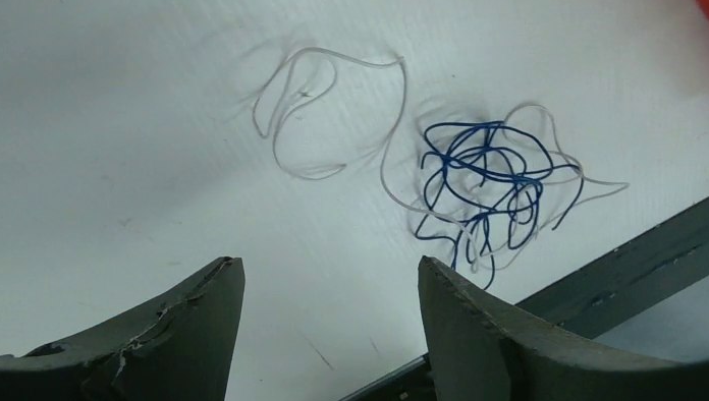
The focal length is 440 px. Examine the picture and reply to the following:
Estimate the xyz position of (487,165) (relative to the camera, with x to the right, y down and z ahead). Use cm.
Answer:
(9.0, -2.4, 30.4)

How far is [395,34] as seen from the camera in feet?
0.772

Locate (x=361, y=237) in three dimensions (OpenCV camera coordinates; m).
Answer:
(0.004, 0.026, 0.304)

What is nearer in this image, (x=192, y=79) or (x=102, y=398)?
(x=102, y=398)

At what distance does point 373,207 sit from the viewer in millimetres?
292

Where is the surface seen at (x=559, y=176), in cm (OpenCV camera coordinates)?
(15.1, -1.7, 33.2)

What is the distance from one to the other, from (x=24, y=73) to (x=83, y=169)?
0.167ft

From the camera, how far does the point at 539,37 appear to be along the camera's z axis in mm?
263

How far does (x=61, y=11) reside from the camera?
0.183m

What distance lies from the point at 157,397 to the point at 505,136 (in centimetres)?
26.8

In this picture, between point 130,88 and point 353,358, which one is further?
point 353,358

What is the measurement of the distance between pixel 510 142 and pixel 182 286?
248 mm

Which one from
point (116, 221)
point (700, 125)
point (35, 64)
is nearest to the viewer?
point (35, 64)

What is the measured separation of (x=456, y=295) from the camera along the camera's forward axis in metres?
0.106

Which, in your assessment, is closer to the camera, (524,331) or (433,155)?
(524,331)

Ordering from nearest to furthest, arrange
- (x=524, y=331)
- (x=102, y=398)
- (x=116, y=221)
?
1. (x=102, y=398)
2. (x=524, y=331)
3. (x=116, y=221)

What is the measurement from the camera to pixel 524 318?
0.306 feet

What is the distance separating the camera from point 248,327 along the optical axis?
12.42 inches

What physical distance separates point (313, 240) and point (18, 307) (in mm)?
181

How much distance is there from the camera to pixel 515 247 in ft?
1.184

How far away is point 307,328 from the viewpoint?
1.103ft

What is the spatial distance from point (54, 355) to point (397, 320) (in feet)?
1.050

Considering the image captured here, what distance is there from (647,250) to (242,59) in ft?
1.353
